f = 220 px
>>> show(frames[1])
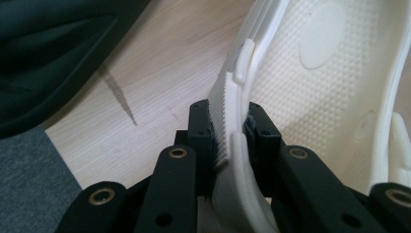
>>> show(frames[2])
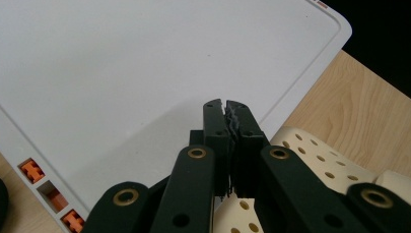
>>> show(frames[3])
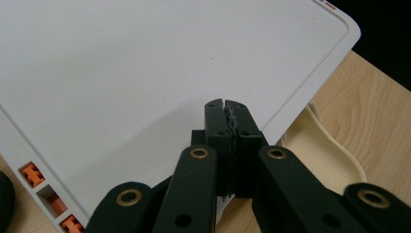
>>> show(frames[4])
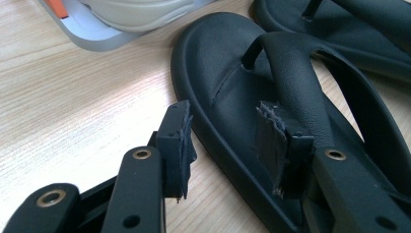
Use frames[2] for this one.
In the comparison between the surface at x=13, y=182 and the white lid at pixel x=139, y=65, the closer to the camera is the white lid at pixel x=139, y=65.
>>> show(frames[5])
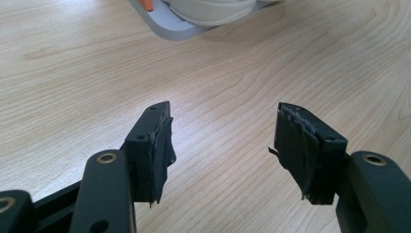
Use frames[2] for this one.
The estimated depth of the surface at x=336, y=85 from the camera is 42 cm.
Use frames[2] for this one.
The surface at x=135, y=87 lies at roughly 11 cm from the camera.
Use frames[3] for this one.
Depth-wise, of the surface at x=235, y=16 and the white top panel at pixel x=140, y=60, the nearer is the white top panel at pixel x=140, y=60.
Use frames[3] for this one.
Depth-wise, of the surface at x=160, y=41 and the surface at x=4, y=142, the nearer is the surface at x=4, y=142.
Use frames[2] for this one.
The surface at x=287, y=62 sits 15 cm from the camera.
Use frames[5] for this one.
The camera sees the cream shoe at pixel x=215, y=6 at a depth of 18 cm.
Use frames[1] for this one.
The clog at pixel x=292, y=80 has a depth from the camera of 14 cm.
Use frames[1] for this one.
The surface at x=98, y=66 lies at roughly 21 cm from the camera.
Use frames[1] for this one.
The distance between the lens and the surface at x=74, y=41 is 19 cm.
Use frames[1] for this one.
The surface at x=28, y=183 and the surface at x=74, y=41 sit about 86 cm from each other.
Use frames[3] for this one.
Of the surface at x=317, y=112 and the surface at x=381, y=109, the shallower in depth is the surface at x=317, y=112.
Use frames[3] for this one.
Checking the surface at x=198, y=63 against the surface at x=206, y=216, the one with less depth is the surface at x=206, y=216.
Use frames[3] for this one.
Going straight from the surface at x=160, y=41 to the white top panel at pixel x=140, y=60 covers 2 cm.
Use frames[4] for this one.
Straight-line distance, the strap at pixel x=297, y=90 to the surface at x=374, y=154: 9 cm.
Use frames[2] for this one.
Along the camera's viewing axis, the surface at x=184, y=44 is 14 cm out.
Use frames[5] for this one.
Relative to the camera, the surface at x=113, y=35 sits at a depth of 19 cm.
